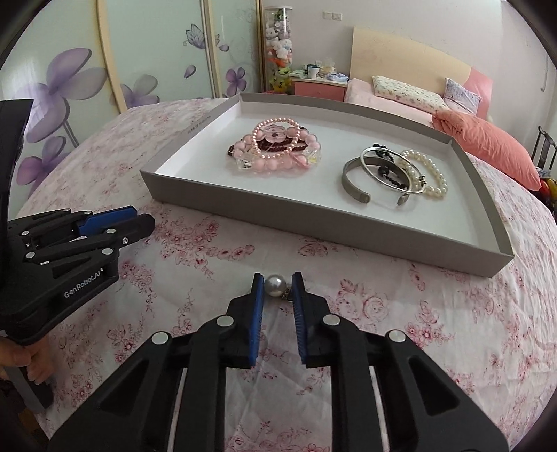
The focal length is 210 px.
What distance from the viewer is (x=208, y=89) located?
123.9 centimetres

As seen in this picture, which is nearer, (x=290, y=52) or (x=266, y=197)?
(x=266, y=197)

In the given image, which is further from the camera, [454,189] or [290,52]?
[290,52]

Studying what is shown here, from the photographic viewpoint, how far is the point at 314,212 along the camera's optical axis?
0.127 meters

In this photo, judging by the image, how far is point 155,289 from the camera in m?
0.126

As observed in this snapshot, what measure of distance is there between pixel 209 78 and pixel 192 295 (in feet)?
5.188

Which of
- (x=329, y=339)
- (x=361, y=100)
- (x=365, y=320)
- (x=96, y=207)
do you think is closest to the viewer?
(x=329, y=339)

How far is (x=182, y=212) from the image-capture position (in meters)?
0.170

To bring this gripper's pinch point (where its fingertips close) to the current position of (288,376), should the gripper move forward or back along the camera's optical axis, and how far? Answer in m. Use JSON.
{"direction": "back", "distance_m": 0.035}

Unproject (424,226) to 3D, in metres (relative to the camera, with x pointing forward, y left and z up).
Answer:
(0.154, -0.126, 0.000)

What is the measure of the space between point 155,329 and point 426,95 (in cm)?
202.3

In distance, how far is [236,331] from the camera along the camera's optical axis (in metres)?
0.074

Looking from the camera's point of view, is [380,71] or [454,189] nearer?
[454,189]

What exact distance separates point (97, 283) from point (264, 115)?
0.946 feet

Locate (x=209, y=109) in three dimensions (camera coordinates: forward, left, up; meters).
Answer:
(0.332, 0.124, 0.209)

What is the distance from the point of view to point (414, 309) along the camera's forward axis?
11.3 centimetres

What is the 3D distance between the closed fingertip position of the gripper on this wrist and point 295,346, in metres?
0.040

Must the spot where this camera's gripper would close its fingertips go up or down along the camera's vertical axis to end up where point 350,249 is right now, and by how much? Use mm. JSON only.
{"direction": "up", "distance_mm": 20}

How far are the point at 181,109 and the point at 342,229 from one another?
1.304 feet

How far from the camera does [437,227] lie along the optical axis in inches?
5.99

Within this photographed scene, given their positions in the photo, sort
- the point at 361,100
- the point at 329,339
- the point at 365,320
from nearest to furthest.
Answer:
the point at 329,339
the point at 365,320
the point at 361,100

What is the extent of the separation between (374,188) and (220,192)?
0.135 meters

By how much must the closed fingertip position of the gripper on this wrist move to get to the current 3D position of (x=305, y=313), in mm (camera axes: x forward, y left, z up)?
(-46, -10, 0)

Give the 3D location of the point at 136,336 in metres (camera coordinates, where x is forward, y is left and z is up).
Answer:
(0.104, 0.092, -0.072)

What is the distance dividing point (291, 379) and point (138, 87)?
1220mm

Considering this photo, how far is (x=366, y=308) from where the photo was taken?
0.117m

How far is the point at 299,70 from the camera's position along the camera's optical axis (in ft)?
5.289
